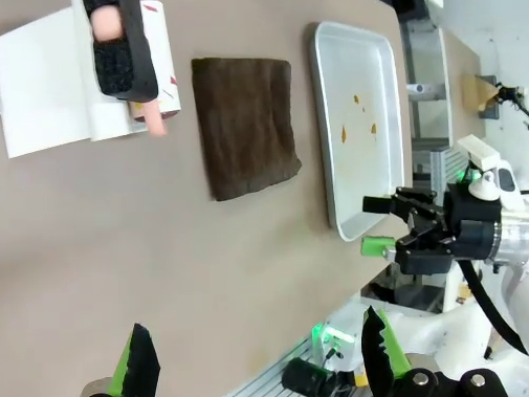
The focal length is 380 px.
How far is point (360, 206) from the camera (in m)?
0.70
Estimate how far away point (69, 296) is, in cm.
32.0
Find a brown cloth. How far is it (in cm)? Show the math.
Location: (242, 95)
Endpoints: (239, 58), (254, 190)
Span in the image = √((254 − 239)² + (190 − 58)²) = 133 px
True span ≈ 16.3 cm
Depth = focal length × true span ÷ span in the image = 380 × 16.3 ÷ 133 = 46.6 cm
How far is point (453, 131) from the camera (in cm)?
166.0
